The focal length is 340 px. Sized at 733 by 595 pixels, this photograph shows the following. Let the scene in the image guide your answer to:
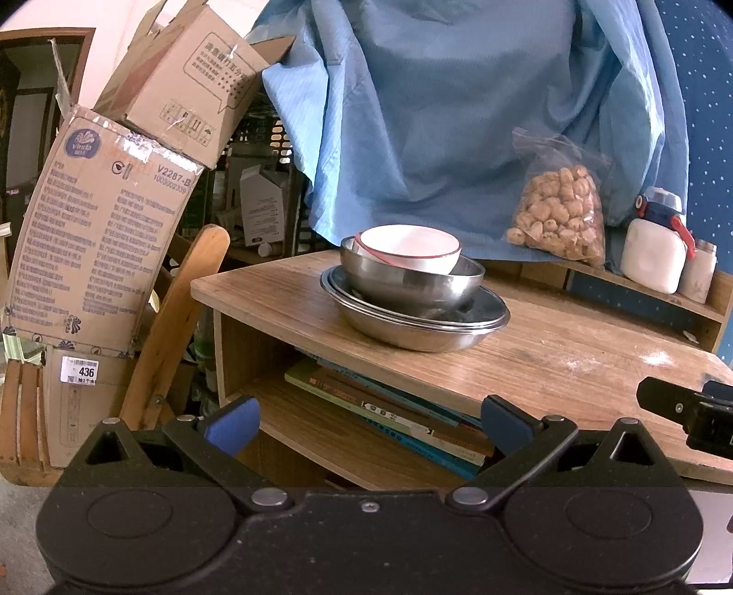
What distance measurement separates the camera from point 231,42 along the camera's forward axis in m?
0.336

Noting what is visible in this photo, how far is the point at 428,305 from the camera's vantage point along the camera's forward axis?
10.16 inches

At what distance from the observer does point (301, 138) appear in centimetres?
39.9

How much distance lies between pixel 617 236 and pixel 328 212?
1.577 feet

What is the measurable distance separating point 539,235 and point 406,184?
0.250m

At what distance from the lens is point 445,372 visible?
232 millimetres

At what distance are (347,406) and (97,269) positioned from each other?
344mm

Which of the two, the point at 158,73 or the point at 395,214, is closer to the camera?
the point at 158,73

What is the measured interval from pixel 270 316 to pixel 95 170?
11.26 inches

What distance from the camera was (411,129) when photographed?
52.7 centimetres

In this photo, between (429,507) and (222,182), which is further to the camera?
(222,182)

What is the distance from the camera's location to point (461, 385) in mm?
218

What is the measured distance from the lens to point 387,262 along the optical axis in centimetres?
26.1

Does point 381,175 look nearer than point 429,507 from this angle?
No

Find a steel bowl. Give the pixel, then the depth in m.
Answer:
(412, 284), 0.251 m

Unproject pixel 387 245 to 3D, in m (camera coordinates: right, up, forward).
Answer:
(0.015, 0.058, 0.284)

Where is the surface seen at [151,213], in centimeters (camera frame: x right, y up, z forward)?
(-27.3, 12.7, 35.2)

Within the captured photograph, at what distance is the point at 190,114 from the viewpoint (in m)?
0.350

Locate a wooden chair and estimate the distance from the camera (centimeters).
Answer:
[183,311], 40.7 centimeters
